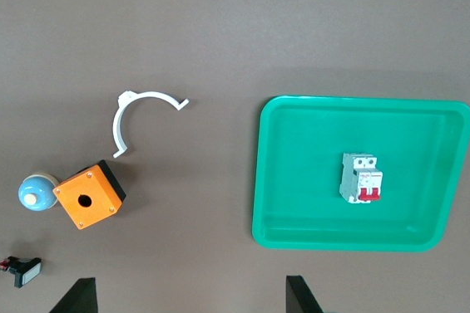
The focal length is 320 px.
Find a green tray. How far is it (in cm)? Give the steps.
Location: (418, 139)
Endpoints: (256, 171), (457, 177)
Apparent size = √((457 - 256)² + (177 - 171)²) = 201 px
True size ≈ 33.0 cm
Depth = focal length · true size / apparent size = 320 · 33.0 / 201 = 52.5 cm
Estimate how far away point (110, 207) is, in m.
0.497
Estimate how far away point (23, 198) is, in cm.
52.2
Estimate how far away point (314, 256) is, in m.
0.597
